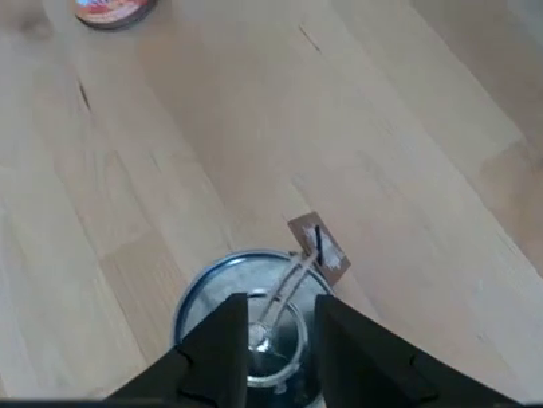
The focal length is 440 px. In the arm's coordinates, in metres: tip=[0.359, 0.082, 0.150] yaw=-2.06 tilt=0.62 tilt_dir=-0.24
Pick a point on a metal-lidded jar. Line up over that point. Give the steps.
Metal-lidded jar: pixel (283, 388)
Going straight down, the gripper lands at: (302, 327)
Error right in the image ≈ -0.008 m
Error up in the image ≈ -0.025 m
Image right, in the arm's axes = (cos(yaw), sin(yaw)) = (cos(-2.06), sin(-2.06)) = (-0.470, -0.883)
Image up, in the arm's axes = (-sin(yaw), cos(yaw)) = (0.883, -0.470)
Move = error right × image right + error up × image up = -0.008 × (-0.470, -0.883) + (-0.025) × (0.883, -0.470) = (-0.018, 0.019) m
New position = tip + move = (0.359, 0.082) + (-0.018, 0.019) = (0.341, 0.101) m
Length of the move = √((-0.018)² + 0.019²) = 0.026 m
Lined up already (within 0.02 m)? 0.026 ≥ 0.02, so no
